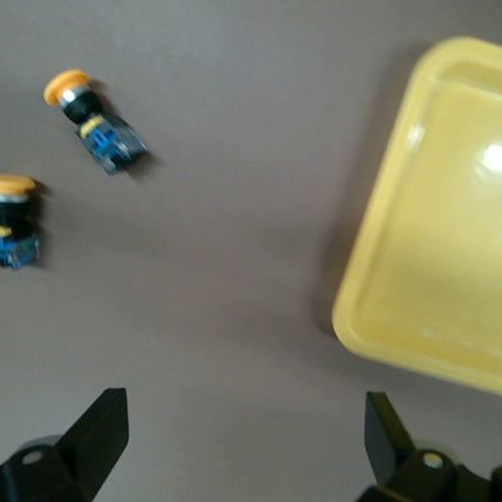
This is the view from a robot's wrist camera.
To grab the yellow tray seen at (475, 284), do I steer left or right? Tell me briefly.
Compared with the jaws, the yellow tray seen at (475, 284) is off to the right.
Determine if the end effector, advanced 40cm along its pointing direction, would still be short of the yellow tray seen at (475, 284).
no
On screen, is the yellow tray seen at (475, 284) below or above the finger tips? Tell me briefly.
The yellow tray seen at (475, 284) appears above the finger tips in the 2D image.
